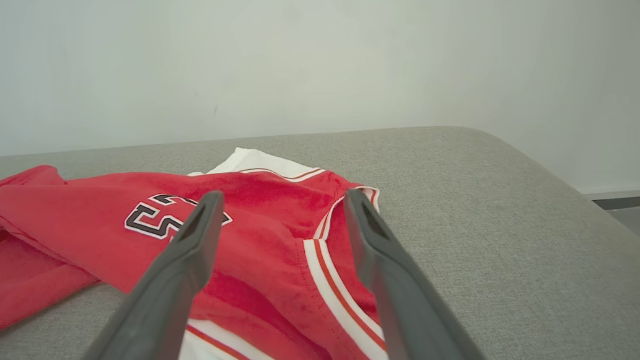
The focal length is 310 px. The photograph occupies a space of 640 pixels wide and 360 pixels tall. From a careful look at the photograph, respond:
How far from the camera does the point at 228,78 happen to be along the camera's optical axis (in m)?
0.582

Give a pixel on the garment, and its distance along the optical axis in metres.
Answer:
(84, 217), 0.229 metres

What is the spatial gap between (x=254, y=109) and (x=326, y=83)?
152 mm

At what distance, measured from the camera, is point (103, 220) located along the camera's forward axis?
0.750 ft

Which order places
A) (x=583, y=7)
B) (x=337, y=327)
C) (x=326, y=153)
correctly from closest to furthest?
(x=337, y=327) < (x=326, y=153) < (x=583, y=7)

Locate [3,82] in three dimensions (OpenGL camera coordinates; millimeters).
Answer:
(-624, 194, -535)

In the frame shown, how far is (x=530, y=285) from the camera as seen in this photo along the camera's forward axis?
237 millimetres

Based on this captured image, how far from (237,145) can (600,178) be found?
87.9 centimetres

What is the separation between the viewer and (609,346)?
20.1 cm

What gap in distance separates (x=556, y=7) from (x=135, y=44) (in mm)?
774

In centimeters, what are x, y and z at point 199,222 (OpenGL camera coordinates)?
(-3.7, -1.3, -9.0)

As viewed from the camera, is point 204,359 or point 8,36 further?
point 8,36

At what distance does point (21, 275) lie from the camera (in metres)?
0.215

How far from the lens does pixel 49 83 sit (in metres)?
0.547

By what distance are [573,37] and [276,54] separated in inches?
22.40

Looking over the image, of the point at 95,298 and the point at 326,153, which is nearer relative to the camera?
the point at 95,298

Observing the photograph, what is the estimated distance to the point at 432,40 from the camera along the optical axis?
0.588 m

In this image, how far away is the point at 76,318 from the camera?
0.200 m
